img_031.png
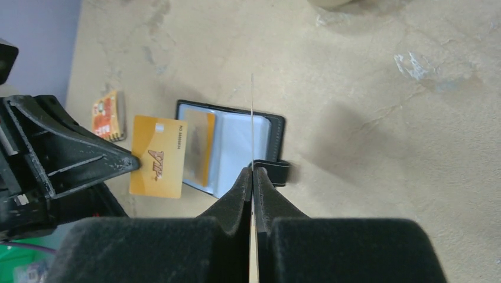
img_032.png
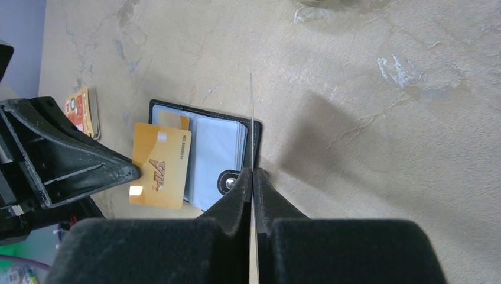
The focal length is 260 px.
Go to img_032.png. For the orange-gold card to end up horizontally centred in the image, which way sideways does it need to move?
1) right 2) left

1

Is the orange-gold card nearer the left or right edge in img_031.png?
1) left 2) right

1

